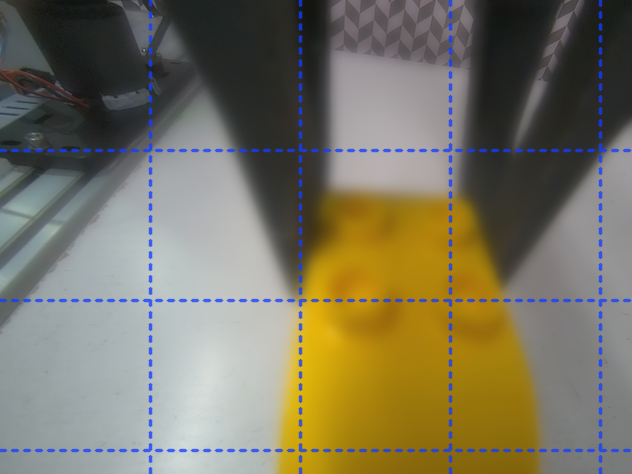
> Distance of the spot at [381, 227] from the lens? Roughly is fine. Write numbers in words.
Six centimetres.
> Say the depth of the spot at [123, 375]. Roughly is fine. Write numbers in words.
Thirteen centimetres.
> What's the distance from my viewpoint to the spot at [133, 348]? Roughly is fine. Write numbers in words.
Fourteen centimetres.
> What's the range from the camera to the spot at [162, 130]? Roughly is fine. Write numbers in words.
Twenty-six centimetres.
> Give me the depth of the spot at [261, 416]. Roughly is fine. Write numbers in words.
Twelve centimetres.
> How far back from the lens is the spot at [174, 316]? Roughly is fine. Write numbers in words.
Fifteen centimetres.
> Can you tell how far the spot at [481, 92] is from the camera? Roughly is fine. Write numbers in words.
Seven centimetres.
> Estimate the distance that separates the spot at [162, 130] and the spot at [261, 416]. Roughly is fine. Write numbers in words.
Twenty-three centimetres.
